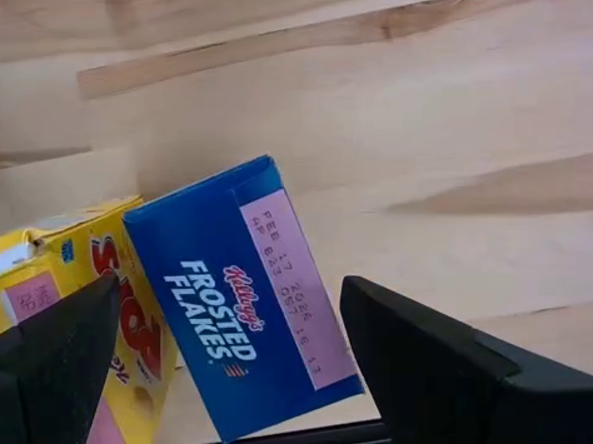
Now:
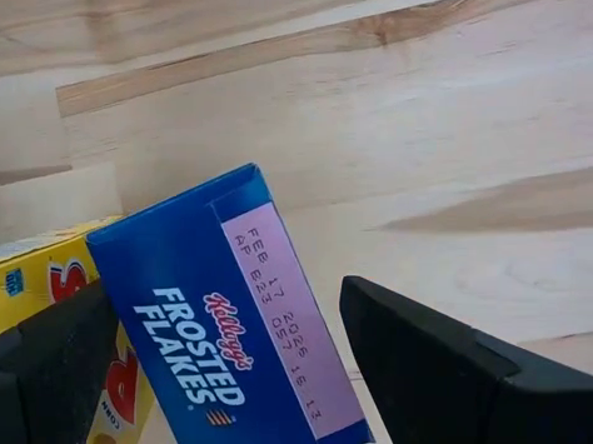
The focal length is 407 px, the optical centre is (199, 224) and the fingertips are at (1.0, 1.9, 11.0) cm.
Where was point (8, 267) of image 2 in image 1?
[63, 237]
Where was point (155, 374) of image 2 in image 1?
[181, 333]
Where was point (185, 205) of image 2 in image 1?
[209, 190]
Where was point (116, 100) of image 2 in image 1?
[136, 85]
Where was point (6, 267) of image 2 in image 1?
[62, 237]
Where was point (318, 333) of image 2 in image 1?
[320, 301]
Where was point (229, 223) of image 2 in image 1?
[246, 206]
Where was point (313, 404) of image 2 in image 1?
[314, 361]
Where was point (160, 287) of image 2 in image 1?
[187, 259]
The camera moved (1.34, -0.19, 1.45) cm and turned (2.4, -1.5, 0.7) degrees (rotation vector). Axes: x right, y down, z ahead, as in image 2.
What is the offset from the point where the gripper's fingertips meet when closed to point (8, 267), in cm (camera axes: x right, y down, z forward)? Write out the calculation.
Same point in image 1: (63, 237)
Lens distortion: small
With the camera's turn undone = (63, 237) rotated by (-2.4, 1.5, -0.7) degrees = (75, 256)
Disparity in x = 75 − 8 = 67 px
Pixels from centre = 75 − 199 = -124 px
Depth = (focal length × move right − pixels from centre × move ahead) ÷ disparity = (407 × 1.34 − (-124) × 1.45) ÷ 67 = (545.38 − (-179.8)) ÷ 67 = 725.18 ÷ 67 = 10.8 cm
Right of the camera = (x − centre x) × depth ÷ focal length = (8 − 199) × 10.8 ÷ 407 = -5.1 cm
Down from the camera = (y − centre y) × depth ÷ focal length = (267 − 224) × 10.8 ÷ 407 = 1.1 cm
From the fingertips = (right, down, depth) − fingertips = (-5.1, 1.1, 10.8) − (1.0, 1.9, 11.0) = (-6.1, -0.8, -0.2) cm
Between the fingers? no
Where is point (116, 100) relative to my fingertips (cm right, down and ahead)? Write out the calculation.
Same point in image 1: (136, 85)
Lens distortion: small
With the camera's turn undone = (136, 85) rotated by (-2.4, 1.5, -0.7) degrees = (146, 105)
Disparity in x = 146 − 116 = 30 px
Pixels from centre = 146 − 199 = -53 px
Depth = (focal length × move right − pixels from centre × move ahead) ÷ disparity = (407 × 1.34 − (-53) × 1.45) ÷ 30 = (545.38 − (-76.85)) ÷ 30 = 622.23 ÷ 30 = 20.7 cm
Right of the camera = (x − centre x) × depth ÷ focal length = (116 − 199) × 20.7 ÷ 407 = -4.2 cm
Down from the camera = (y − centre y) × depth ÷ focal length = (100 − 224) × 20.7 ÷ 407 = -6.3 cm
From the fingertips = (right, down, depth) − fingertips = (-4.2, -6.3, 20.7) − (1.0, 1.9, 11.0) = (-5.2, -8.2, 9.7) cm
Between the fingers? no
